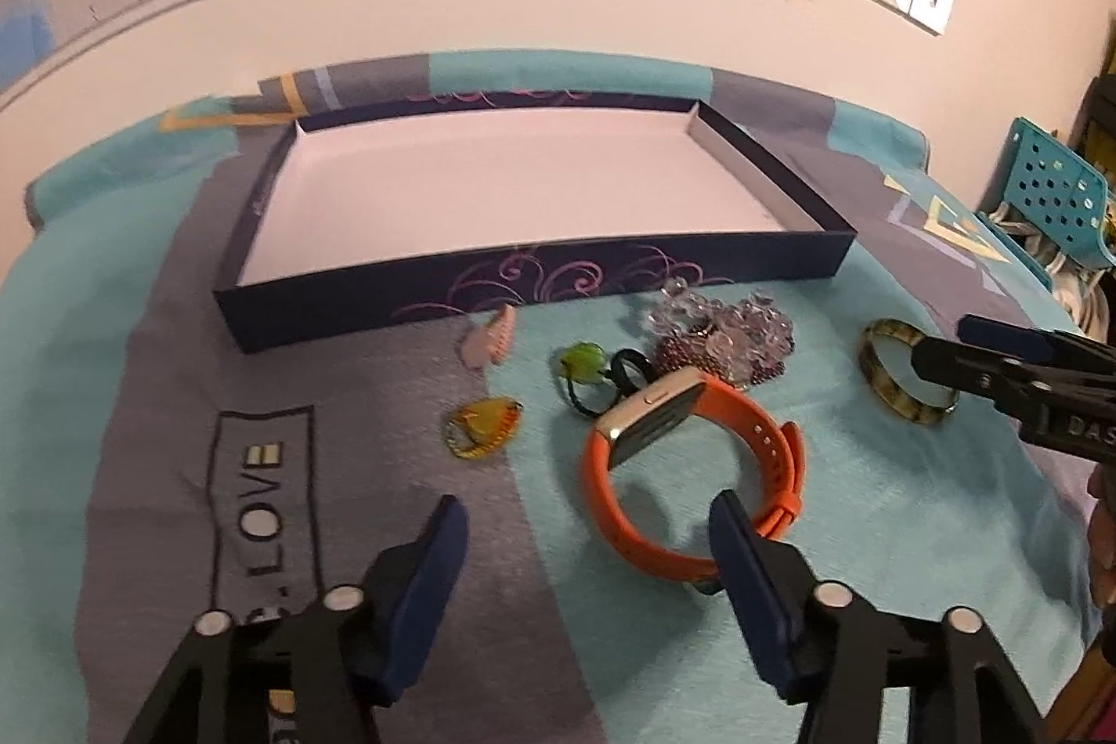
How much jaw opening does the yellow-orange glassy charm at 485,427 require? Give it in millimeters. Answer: ~17mm
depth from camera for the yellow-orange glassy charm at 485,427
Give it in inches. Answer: ~5.6in
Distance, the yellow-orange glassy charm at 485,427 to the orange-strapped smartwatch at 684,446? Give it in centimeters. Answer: ~6.5cm
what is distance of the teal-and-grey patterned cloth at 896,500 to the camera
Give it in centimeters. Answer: ~15.2cm
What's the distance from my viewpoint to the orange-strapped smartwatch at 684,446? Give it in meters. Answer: ~0.158m
